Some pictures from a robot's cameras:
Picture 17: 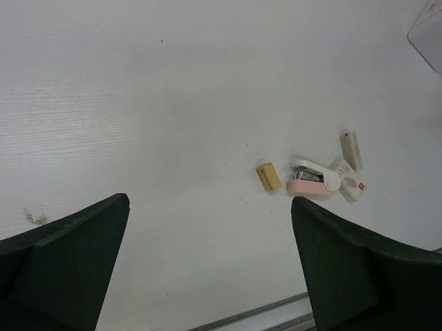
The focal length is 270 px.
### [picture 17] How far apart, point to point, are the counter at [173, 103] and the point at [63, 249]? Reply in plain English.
A straight line from the counter at [173, 103] to the point at [63, 249] would be 24.5 cm long.

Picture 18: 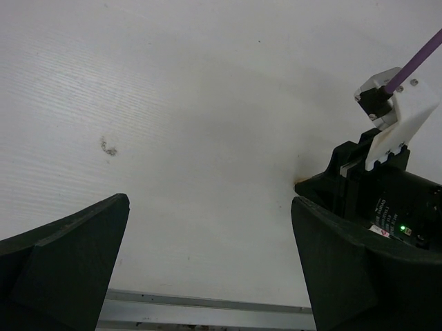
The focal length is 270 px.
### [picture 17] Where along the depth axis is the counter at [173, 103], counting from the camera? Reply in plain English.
From the lens, the counter at [173, 103] is about 31.1 cm away.

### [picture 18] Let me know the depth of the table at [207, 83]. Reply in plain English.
Judging by eye, the table at [207, 83] is 31.8 cm from the camera.

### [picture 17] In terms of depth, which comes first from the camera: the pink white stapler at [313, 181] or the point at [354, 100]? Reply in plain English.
Between the pink white stapler at [313, 181] and the point at [354, 100], the one that comes first in depth is the pink white stapler at [313, 181].

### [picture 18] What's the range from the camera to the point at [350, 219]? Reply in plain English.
The scene depth at the point at [350, 219] is 26.8 cm.

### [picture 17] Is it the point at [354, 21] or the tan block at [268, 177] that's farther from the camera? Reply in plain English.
Out of the point at [354, 21] and the tan block at [268, 177], the one further from the camera is the point at [354, 21].

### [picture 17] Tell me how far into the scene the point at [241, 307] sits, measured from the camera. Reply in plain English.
The point at [241, 307] has a depth from the camera of 30.4 cm.

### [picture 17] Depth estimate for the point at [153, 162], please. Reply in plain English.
The point at [153, 162] appears at a camera distance of 29.4 cm.

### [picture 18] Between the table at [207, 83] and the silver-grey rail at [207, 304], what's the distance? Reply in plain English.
The vector from the table at [207, 83] to the silver-grey rail at [207, 304] has a length of 25.5 cm.

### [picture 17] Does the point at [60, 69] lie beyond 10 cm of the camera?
yes

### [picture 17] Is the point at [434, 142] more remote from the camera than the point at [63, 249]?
yes

